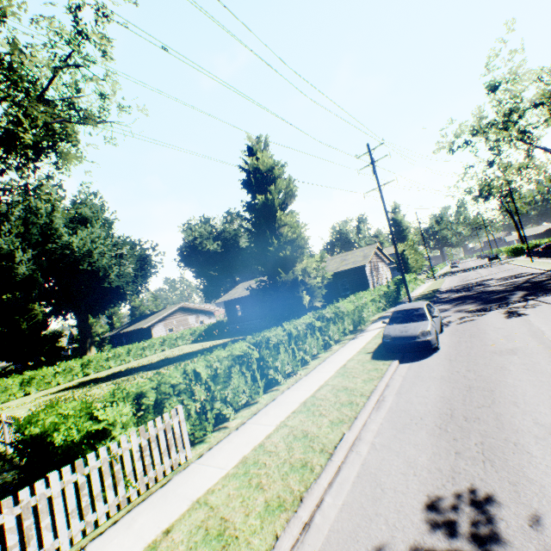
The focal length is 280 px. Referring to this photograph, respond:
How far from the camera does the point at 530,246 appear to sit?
59.3m

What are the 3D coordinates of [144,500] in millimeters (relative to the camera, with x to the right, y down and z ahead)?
(-2534, 4345, 5316)

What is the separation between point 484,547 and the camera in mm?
3152

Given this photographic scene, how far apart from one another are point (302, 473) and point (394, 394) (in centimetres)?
380

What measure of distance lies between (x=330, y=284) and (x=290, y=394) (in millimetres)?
21371

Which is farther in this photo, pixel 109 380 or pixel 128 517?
pixel 109 380

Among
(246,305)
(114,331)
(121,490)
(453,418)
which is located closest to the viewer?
(121,490)

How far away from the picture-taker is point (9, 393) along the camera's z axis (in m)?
22.5

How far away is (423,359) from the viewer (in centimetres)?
986

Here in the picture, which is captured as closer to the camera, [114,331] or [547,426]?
[547,426]

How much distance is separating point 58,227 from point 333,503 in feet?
140

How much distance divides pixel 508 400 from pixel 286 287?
68.4 feet

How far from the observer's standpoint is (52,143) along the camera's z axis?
16.3m

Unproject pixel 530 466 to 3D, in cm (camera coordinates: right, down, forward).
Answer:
(383, 286, 413)

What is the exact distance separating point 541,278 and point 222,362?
1053 inches

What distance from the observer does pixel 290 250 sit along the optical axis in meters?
27.0

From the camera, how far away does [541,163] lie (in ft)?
103

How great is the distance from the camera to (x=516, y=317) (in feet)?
41.0

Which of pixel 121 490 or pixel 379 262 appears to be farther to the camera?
pixel 379 262

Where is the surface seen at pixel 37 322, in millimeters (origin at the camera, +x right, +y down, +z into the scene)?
(-46389, 9144, 53688)

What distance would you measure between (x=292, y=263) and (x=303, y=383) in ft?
60.3

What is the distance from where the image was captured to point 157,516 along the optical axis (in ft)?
15.7

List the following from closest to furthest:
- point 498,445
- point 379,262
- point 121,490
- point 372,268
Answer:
point 498,445, point 121,490, point 372,268, point 379,262
